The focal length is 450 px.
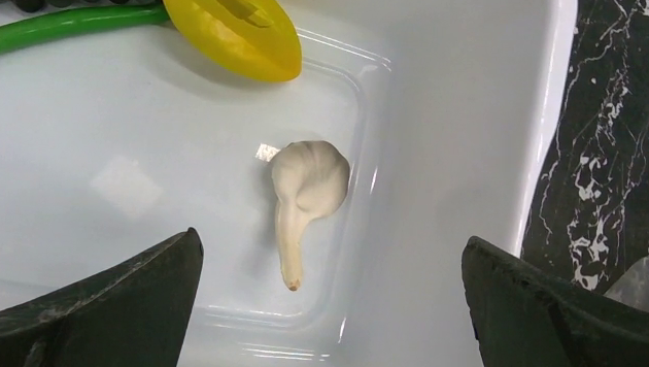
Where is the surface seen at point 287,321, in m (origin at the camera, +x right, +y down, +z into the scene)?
(-0.027, 0.102, 0.327)

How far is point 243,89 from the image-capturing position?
32.3 centimetres

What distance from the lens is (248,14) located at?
273 millimetres

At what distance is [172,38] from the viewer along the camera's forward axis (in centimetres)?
31.1

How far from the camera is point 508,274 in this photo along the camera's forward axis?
0.354 feet

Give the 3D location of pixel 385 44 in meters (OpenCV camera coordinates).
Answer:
(0.047, -0.105, 0.340)

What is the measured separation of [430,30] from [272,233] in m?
0.18

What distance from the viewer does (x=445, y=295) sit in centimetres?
24.5

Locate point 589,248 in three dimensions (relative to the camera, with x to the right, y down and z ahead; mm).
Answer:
(242, 60, 395)

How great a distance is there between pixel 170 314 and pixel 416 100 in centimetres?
25.0

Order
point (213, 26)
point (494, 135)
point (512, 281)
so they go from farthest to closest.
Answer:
point (213, 26)
point (494, 135)
point (512, 281)

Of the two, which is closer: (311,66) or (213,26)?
(213,26)

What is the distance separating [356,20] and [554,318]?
0.28m

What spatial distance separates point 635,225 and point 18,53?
1.701ft

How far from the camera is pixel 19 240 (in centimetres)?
28.8

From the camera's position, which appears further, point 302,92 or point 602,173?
point 602,173

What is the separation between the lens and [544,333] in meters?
0.09

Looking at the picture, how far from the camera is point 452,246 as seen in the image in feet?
0.81

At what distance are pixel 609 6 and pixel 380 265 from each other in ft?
1.07

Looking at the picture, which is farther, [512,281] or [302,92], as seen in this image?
[302,92]

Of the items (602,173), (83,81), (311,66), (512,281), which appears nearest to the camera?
(512,281)

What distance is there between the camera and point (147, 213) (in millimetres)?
306

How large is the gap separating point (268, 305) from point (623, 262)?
1.085ft
